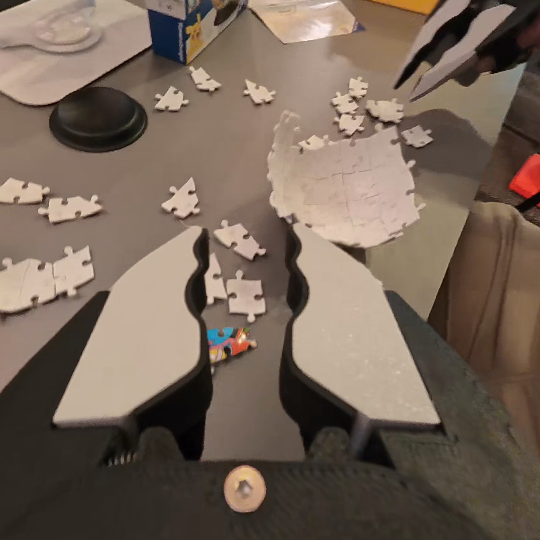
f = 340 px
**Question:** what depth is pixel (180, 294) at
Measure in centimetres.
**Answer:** 9.0 centimetres.

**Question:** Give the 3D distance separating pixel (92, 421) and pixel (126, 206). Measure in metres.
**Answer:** 0.248 metres.

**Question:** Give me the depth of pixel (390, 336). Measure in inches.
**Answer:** 3.2 inches.

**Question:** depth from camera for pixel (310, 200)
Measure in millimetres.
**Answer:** 311 millimetres.

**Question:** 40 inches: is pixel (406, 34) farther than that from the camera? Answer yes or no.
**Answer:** No.

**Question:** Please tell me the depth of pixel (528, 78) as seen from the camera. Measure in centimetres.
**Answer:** 204.4 centimetres.

